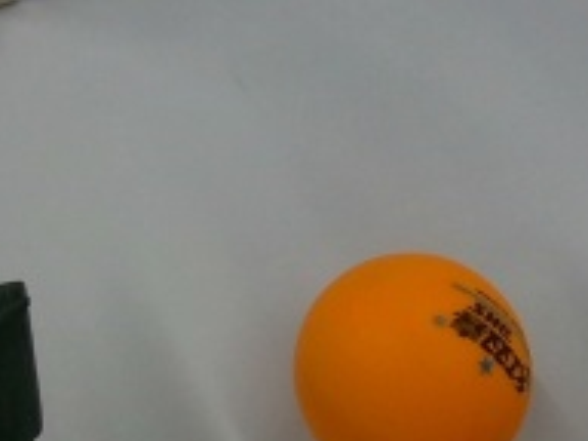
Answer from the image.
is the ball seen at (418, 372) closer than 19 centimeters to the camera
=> yep
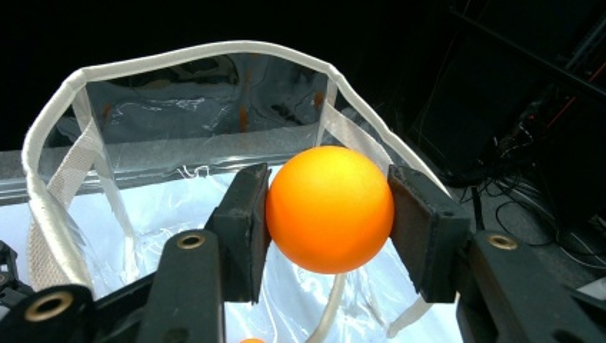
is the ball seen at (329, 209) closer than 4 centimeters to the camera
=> nope
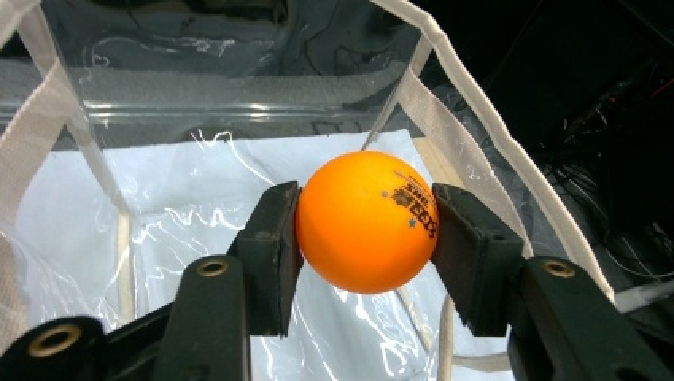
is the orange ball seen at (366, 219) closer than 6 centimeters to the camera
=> nope
